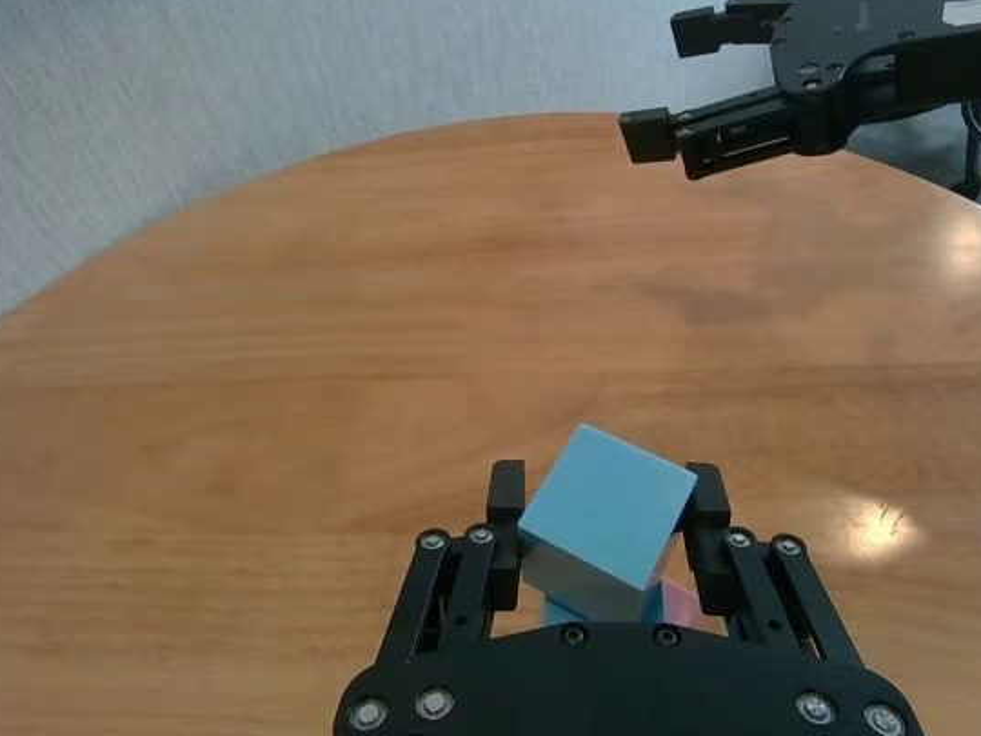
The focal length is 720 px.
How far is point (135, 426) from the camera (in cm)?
31.6
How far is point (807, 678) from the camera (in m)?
0.099
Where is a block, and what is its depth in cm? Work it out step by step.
Position in the image: (598, 522)
Edge pixels: (564, 604), (636, 447)
Apparent size = √((636 - 564)² + (604 - 447)²) = 173 px
Actual size ≈ 4.0 cm
Distance from the camera = focal length × actual size / apparent size = 720 × 4.0 / 173 = 16.6 cm
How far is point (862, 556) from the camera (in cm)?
23.6
